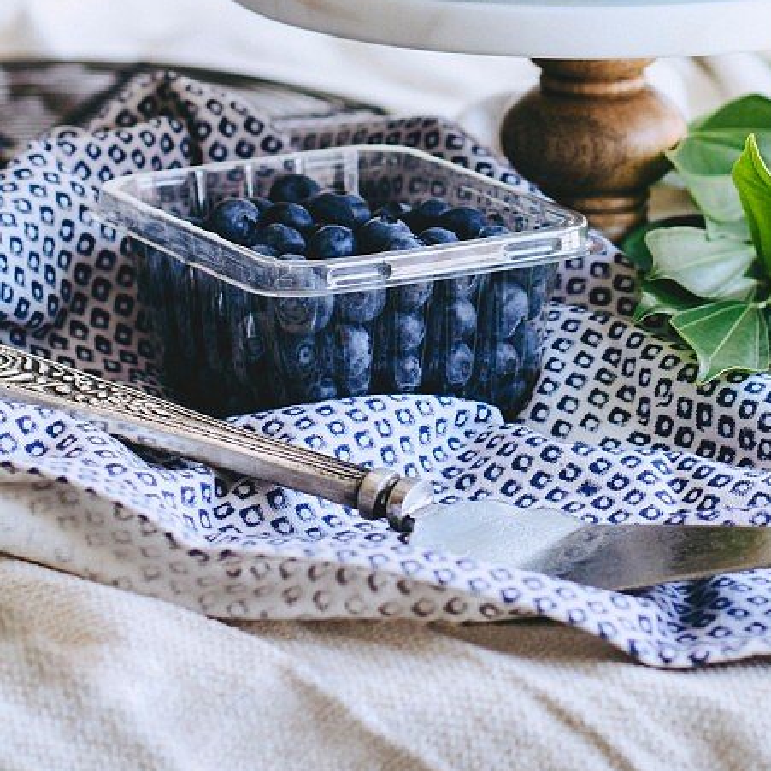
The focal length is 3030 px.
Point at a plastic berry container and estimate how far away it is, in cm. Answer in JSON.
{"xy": [349, 293], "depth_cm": 83.1}
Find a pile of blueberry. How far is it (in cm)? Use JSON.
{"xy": [347, 320], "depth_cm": 83.6}
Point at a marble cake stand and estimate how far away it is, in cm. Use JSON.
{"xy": [592, 36], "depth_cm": 87.2}
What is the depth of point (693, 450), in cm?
85.4
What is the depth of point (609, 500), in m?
0.821
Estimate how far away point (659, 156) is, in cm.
96.9
